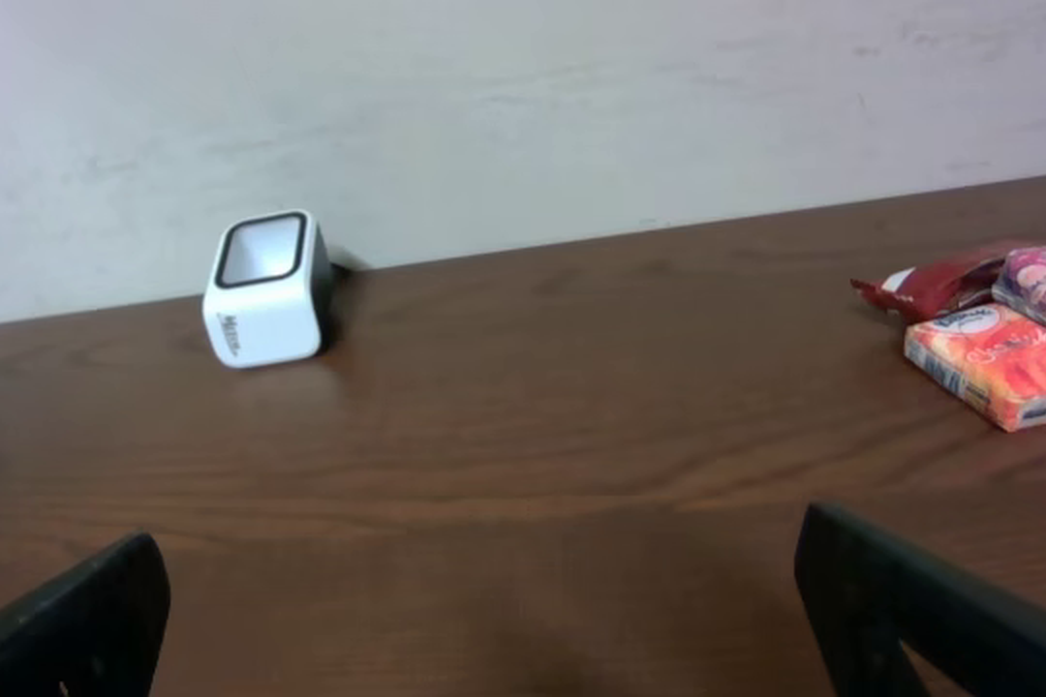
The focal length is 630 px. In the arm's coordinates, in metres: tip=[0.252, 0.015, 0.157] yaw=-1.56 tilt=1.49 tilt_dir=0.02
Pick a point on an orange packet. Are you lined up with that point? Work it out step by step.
Orange packet: pixel (1004, 364)
Spot straight below the gripper: below the image
Offset right in the image ≈ 0.256 m
Offset up in the image ≈ 0.209 m
Image right, in the arm's axes = (cos(yaw), sin(yaw)) = (cos(-1.56), sin(-1.56)) = (0.011, -1.000)
Image up, in the arm's axes = (-sin(yaw), cos(yaw)) = (1.000, 0.011)
Move = offset right × image right + offset up × image up = 0.256 × (0.011, -1.000) + 0.209 × (1.000, 0.011) = (0.212, -0.254) m
New position = tip + move = (0.252, 0.015) + (0.212, -0.254) = (0.464, -0.239) m
Length of the move = √(0.212² + (-0.254)²) = 0.331 m
Lined up (within 0.02 m)? 0.331 ≥ 0.02, so no
